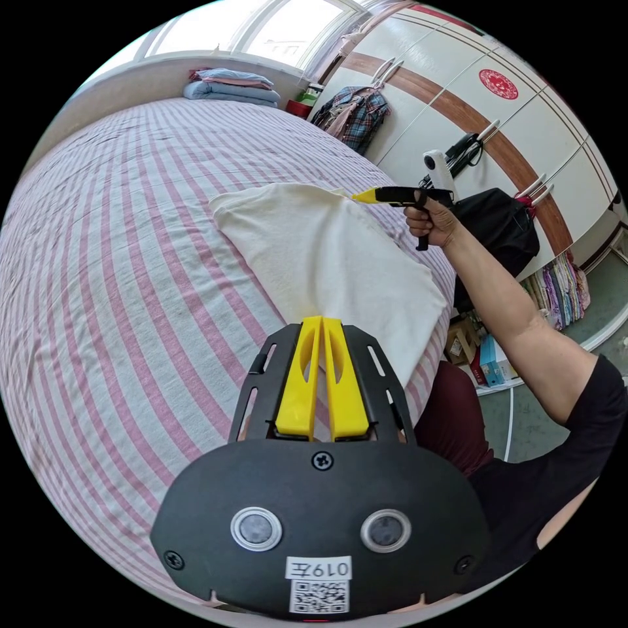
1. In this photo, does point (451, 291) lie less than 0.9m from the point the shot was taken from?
yes
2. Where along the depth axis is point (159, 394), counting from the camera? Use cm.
roughly 14.3cm
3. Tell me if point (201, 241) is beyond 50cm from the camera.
no
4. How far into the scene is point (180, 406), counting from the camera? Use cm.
roughly 14.9cm
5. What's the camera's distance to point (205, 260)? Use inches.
roughly 8.9in
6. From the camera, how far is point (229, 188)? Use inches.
roughly 12.0in
